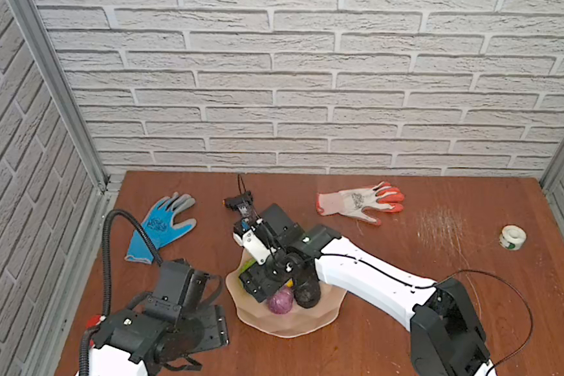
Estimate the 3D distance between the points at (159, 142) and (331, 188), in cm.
45.7
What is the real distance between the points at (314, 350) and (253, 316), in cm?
14.0
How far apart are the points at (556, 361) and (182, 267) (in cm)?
77.0
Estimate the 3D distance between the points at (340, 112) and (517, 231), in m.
0.510
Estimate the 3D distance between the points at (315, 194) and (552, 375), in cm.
66.3
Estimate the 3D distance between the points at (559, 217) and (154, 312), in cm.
109.8
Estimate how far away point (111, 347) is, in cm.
52.6
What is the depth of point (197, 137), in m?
1.186
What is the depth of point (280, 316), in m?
0.964
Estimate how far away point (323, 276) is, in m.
0.710
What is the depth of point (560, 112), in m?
1.135
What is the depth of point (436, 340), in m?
0.583
